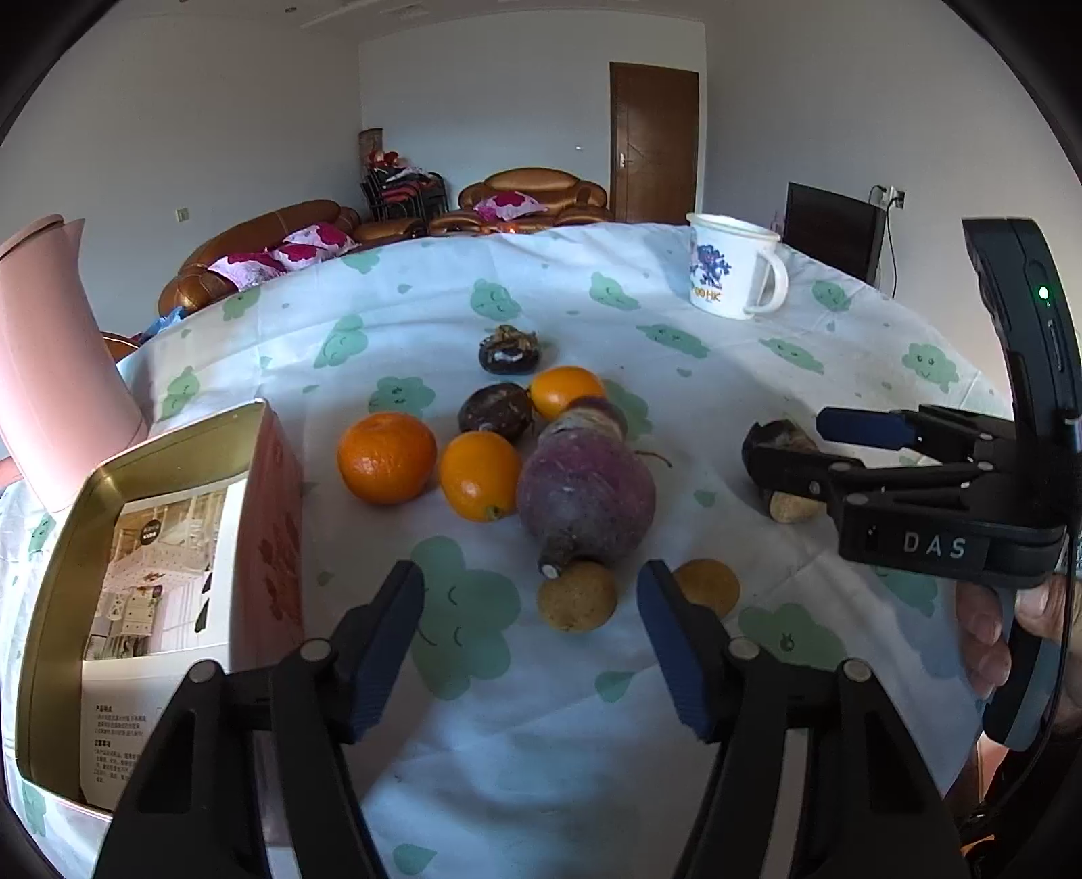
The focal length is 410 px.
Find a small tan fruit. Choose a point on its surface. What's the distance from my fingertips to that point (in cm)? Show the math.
Where the fingertips would meet: at (528, 570), depth: about 13.1 cm
Small tan fruit: at (577, 596), depth: about 12.8 cm
Forward = object depth - fingertip depth = 12.8 - 13.1 = -0.3 cm
Right of the fingertips: about 1.6 cm
Down from the fingertips: about 0.8 cm
Total distance = sqrt(forward^2 + right^2 + down^2) = sqrt((-0.3)^2 + 1.6^2 + 0.8^2) = 1.8 cm
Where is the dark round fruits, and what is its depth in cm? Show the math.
Position in the image: (496, 408)
Edges: (464, 402), (533, 418)
Span in the image = sqrt((533 - 464)^2 + (418 - 402)^2) = 71 px
Actual span: about 3.8 cm
Depth = focal length * actual span / span in the image = 410 * 3.8 / 71 = 21.9 cm
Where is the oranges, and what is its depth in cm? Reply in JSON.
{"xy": [387, 458], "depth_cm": 17.2}
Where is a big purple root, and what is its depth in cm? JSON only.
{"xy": [587, 489], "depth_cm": 13.4}
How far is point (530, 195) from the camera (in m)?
3.118
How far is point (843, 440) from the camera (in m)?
0.170
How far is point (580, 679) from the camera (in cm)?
12.5
